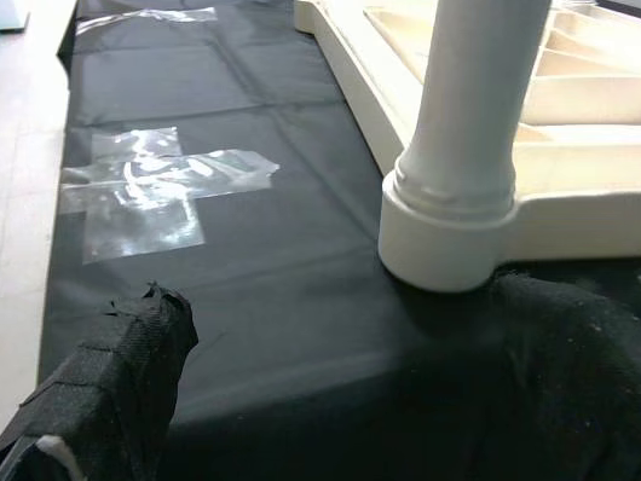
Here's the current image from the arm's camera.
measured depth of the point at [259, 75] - 45.2cm
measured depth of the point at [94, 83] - 42.1cm
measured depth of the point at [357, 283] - 21.6cm
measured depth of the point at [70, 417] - 6.0cm
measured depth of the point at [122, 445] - 7.0cm
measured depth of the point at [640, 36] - 44.6cm
